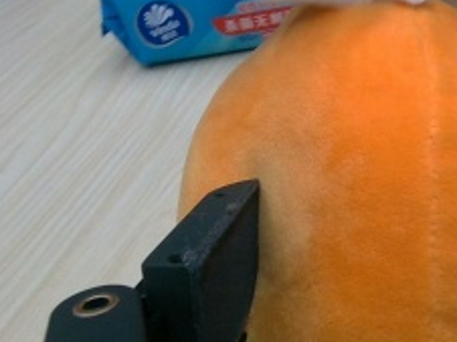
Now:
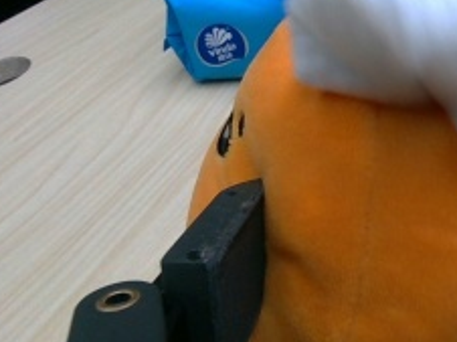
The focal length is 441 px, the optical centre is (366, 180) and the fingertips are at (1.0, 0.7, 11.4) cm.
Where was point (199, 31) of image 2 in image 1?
[137, 10]
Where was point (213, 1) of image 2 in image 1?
out of view
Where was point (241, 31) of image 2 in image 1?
[182, 6]
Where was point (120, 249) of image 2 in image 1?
[76, 246]
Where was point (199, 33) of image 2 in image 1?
[137, 13]
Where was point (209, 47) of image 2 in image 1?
[150, 27]
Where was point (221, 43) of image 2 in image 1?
[162, 21]
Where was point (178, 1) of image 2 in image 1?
out of view
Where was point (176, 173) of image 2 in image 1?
[130, 161]
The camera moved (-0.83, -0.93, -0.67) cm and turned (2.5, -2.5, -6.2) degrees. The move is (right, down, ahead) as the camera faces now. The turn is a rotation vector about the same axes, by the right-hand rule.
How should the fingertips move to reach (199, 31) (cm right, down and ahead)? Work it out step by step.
Match in image 1: (137, 10)
Lens distortion: small
Without the rotation = (137, 10) rotated by (-2.5, 2.5, 6.2) degrees = (182, 13)
Parallax in y = 13 − 31 = -18 px
Pixels from centre = 13 − 180 = -167 px
Depth = (focal length × move down − pixels from centre × move ahead) ÷ parallax = (441 × (-0.93) − (-167) × (-0.67)) ÷ (-18) = (-410.13 − 111.89) ÷ (-18) = -522.02 ÷ (-18) = 29.0 cm
Right of the camera ≈ -11.1 cm
Down from the camera ≈ -9.9 cm
From the fingertips = (right, down, depth) − fingertips = (-11.1, -9.9, 29.0) − (1.0, 0.7, 11.4) = (-12.1, -10.6, 17.6) cm
Between the fingers? no
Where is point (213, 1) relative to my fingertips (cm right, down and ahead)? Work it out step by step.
Match in image 1: out of view, so can't triangulate
Depth ≈ 27.8 cm
Right of the camera = (x − centre x) × depth ÷ focal length = (213 − 366) × 27.8 ÷ 441 = -9.6 cm
Down from the camera = (y − centre y) × depth ÷ focal length = (1 − 180) × 27.8 ÷ 441 = -11.3 cm
From the fingertips = (right, down, depth) − fingertips = (-9.6, -11.3, 27.8) − (1.0, 0.7, 11.4) = (-10.6, -12.0, 16.4) cm
Between the fingers? no
